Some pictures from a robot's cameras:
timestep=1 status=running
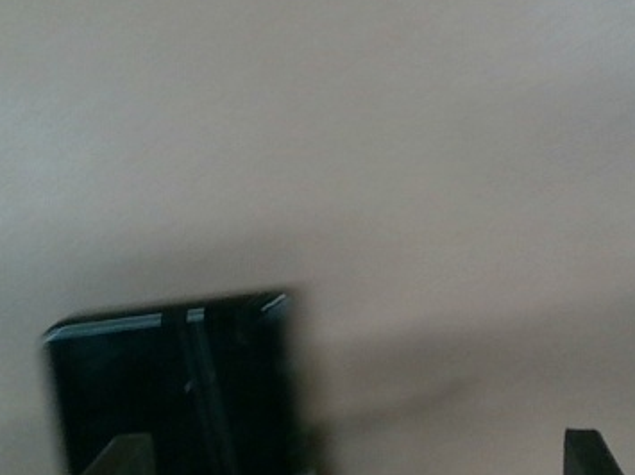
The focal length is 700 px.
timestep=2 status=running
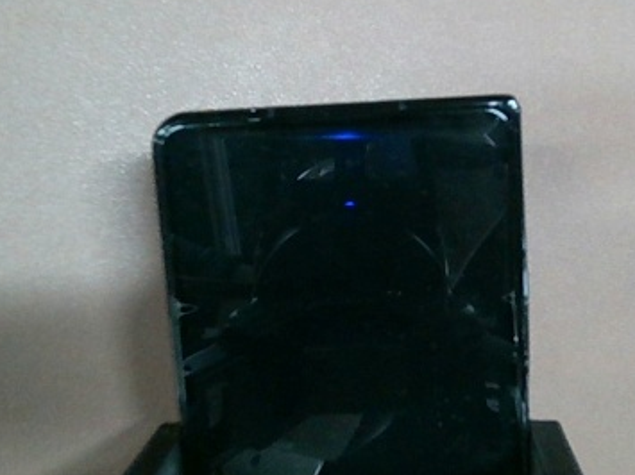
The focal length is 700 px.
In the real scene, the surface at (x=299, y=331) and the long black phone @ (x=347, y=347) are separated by 10 millimetres, point to point.
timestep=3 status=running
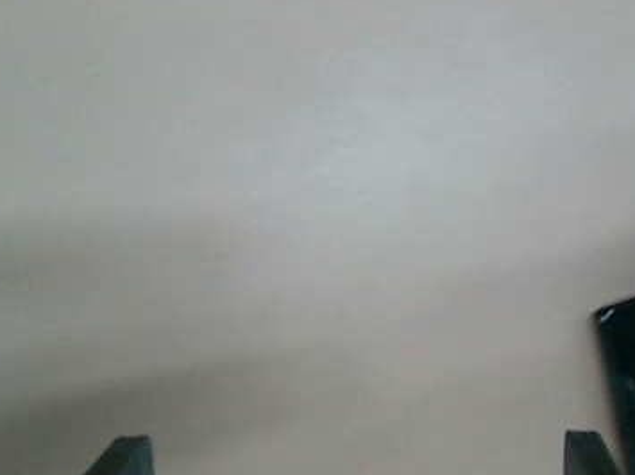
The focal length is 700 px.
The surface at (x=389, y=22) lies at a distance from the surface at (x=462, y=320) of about 173 millimetres.
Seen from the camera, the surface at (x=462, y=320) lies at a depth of 394 millimetres.
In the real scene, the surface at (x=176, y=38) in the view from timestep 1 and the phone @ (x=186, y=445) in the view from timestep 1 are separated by 119 millimetres, point to point.
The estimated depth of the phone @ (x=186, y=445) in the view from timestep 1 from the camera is 212 millimetres.
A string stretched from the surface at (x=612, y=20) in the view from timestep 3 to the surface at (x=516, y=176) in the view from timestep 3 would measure 118 millimetres.
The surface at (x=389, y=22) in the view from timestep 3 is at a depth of 374 millimetres.
